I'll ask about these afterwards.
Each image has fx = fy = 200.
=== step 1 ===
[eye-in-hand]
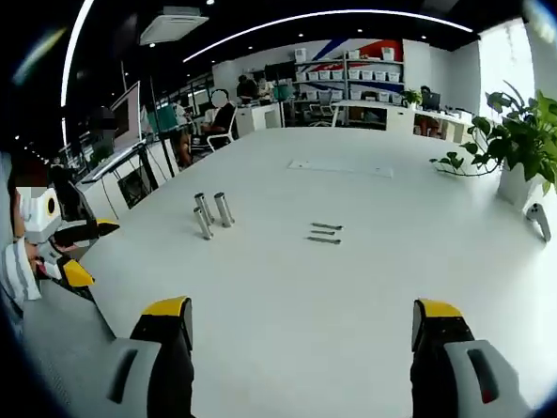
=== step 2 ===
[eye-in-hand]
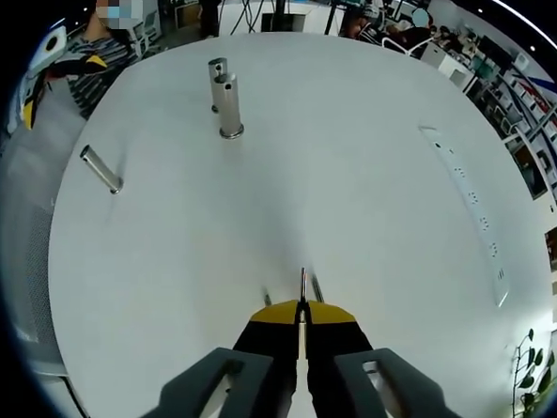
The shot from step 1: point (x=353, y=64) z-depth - 3.7 meters
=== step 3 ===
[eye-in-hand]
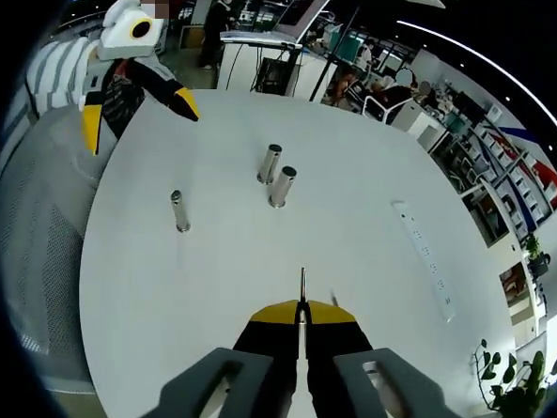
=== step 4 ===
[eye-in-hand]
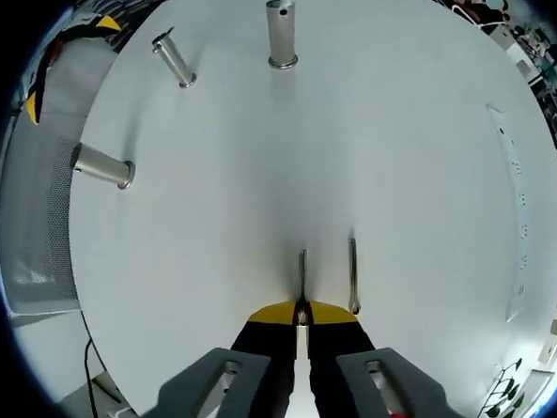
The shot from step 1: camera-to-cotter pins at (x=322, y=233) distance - 0.3 meters
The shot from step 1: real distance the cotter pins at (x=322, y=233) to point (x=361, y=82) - 5.2 meters
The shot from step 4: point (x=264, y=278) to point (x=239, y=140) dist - 0.1 meters
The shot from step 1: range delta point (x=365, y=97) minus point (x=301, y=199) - 3.6 meters
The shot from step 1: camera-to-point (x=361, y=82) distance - 3.9 meters
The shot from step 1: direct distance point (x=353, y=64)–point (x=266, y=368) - 5.5 meters
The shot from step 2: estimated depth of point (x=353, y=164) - 0.2 meters
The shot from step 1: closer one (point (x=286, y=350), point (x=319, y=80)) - point (x=286, y=350)
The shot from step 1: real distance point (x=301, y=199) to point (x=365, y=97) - 5.0 meters
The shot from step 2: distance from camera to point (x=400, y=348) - 0.1 meters
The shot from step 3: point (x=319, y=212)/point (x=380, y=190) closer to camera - point (x=319, y=212)
